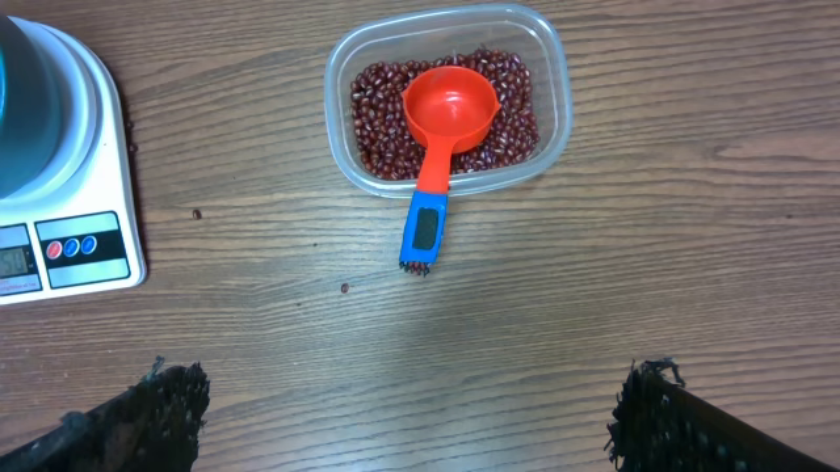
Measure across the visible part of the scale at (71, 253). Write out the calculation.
Physical span ~ 20.3 cm
Opposite edges: (72, 38), (72, 294)
Span in the image = 294 - 38 = 256 px
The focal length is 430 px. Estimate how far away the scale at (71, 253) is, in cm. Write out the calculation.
Distance = focal length * physical span / span in the image = 430 * 20.3 / 256 = 34.1 cm
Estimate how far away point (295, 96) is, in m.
0.355
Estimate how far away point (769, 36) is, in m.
0.346
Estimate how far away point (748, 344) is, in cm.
34.4
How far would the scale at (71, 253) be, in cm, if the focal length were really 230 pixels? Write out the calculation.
Distance = focal length * physical span / span in the image = 230 * 20.3 / 256 = 18.2 cm
